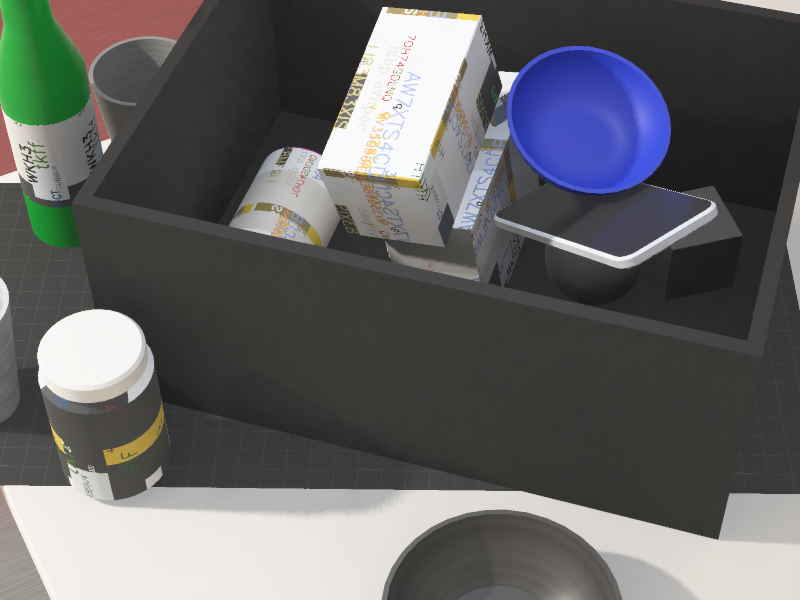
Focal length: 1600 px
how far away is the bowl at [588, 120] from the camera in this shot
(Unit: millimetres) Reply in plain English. The camera is 1038 mm from the bowl at [588, 120].
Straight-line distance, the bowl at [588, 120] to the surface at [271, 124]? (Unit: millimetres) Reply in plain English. 286 mm or so.
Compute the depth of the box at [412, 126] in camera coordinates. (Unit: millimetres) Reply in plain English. The camera is 961 mm from the box at [412, 126].
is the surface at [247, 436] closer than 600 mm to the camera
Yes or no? No
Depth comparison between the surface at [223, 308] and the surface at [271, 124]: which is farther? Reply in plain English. The surface at [271, 124] is deeper.
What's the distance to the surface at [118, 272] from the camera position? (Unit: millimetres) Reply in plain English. I'd estimate 959 mm.
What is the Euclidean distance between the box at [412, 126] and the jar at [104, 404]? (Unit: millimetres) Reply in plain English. Around 246 mm, point to point.
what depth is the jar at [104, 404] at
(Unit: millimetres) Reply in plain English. Approximately 922 mm.
